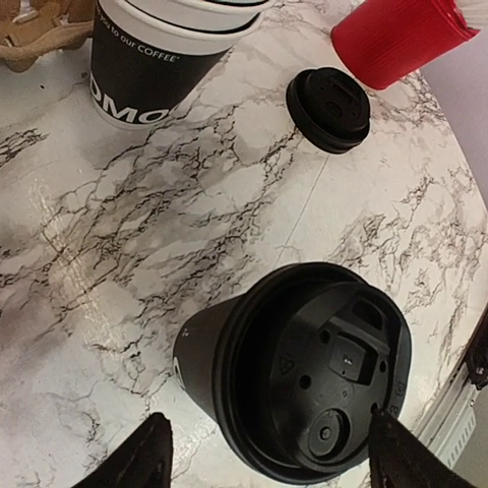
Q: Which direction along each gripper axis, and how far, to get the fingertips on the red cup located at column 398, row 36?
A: right by 5.5 in; up by 6.7 in; forward by 12.2 in
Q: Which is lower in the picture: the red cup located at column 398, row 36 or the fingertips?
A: the fingertips
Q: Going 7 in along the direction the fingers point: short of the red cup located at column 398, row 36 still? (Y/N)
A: Y
